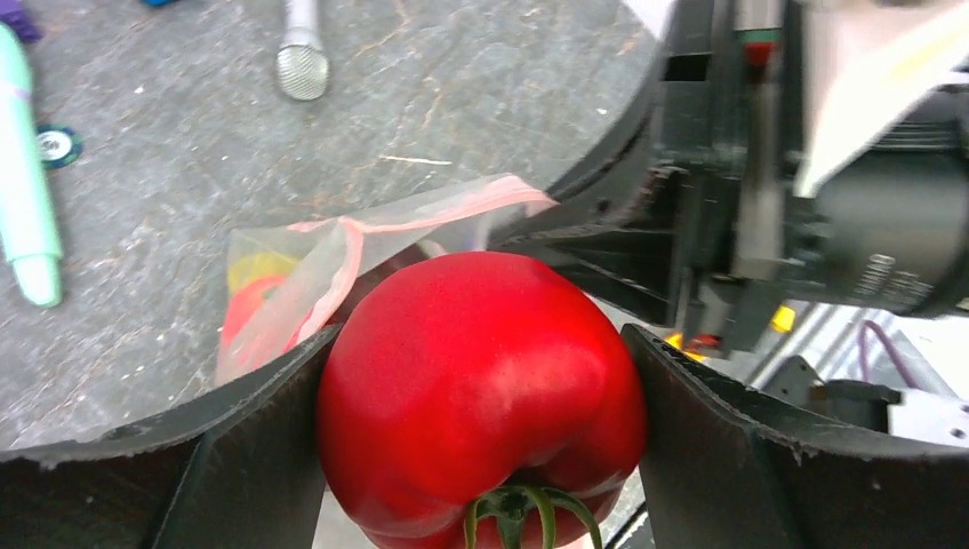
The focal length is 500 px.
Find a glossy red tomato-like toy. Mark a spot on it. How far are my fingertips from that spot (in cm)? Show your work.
Where the fingertips would meet: at (485, 338), depth ≈ 14.9 cm
Glossy red tomato-like toy: at (480, 379), depth ≈ 9.3 cm
Forward = object depth − fingertip depth = 9.3 − 14.9 = -5.6 cm
Right of the fingertips ≈ 0.0 cm
Down from the fingertips ≈ 0.1 cm
Straight-line distance = √(forward² + right² + down²) = √((-5.6)² + 0.0² + 0.1²) = 5.6 cm
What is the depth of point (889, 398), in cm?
36.7
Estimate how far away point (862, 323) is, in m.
0.582
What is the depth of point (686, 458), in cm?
10.0
